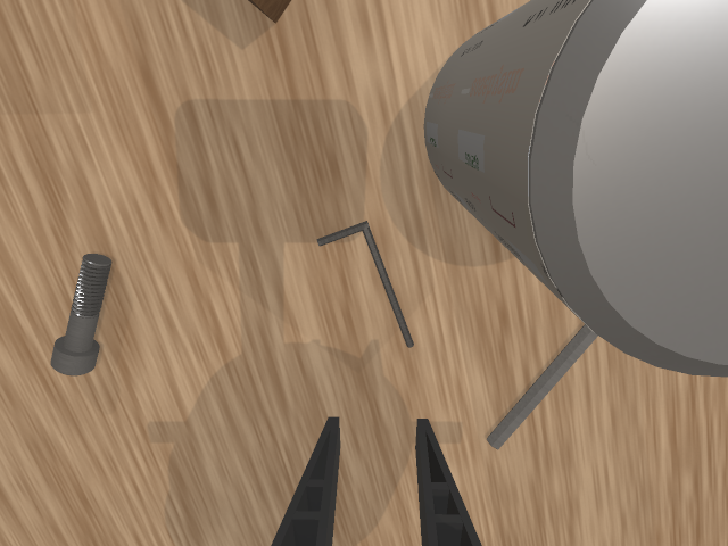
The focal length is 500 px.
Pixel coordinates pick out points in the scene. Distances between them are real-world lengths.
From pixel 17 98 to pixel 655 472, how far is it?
29.6 centimetres

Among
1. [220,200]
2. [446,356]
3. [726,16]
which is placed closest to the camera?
[726,16]

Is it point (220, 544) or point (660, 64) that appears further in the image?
point (220, 544)

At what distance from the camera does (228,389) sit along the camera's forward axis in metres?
0.211

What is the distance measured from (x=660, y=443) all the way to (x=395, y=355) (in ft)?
0.410

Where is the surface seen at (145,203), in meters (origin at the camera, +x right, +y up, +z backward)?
(-0.081, 0.026, -0.186)

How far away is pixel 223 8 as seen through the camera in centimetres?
16.6

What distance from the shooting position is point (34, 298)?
197 millimetres

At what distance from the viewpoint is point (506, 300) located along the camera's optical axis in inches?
7.85

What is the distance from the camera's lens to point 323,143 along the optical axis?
7.08 inches

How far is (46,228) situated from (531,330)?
0.191 meters

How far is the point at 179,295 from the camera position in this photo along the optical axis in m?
0.197

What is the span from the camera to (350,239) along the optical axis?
19.1 cm

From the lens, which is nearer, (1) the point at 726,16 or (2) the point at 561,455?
(1) the point at 726,16

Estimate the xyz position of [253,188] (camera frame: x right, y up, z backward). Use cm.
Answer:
(-4.1, 3.1, -18.4)

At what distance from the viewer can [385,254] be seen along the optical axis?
0.193 metres

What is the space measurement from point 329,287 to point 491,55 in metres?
0.115
